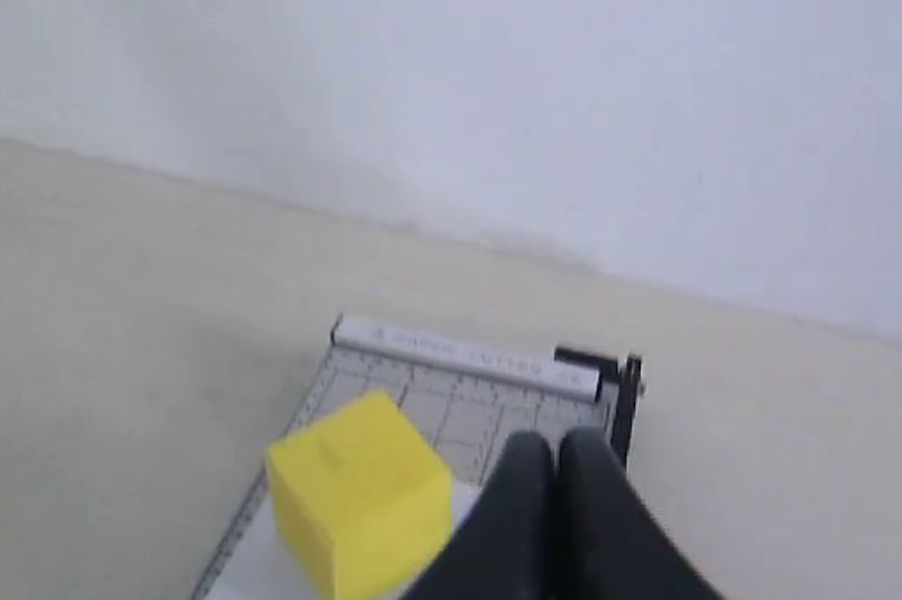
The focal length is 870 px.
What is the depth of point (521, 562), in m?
0.084
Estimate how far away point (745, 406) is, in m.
0.578
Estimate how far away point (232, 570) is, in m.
0.414
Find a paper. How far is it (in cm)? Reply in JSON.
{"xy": [260, 595], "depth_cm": 40.6}
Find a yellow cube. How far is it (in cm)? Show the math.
Location: (359, 486)
Opposite edges: (289, 546), (433, 450)
Apparent size = sqrt((433 - 289)^2 + (546 - 450)^2) = 173 px
Actual size ≈ 8.2 cm
Distance = focal length * actual size / apparent size = 870 * 8.2 / 173 = 41.2 cm
